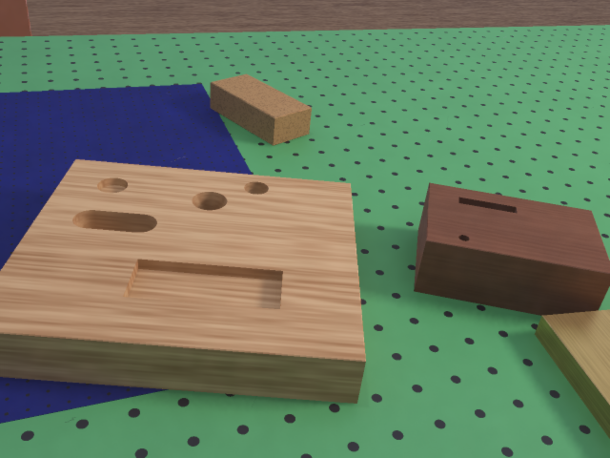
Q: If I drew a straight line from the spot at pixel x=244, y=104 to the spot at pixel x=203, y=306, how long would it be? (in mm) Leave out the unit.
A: 293
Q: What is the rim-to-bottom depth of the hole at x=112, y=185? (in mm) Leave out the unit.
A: 6
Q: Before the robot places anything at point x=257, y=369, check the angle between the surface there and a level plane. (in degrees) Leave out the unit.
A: 90
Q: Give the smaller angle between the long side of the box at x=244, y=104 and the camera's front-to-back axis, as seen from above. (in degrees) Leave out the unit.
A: 46
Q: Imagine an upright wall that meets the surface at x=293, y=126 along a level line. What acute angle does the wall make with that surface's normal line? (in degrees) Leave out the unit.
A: 90
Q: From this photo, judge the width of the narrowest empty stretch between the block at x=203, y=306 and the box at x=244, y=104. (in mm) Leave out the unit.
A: 112
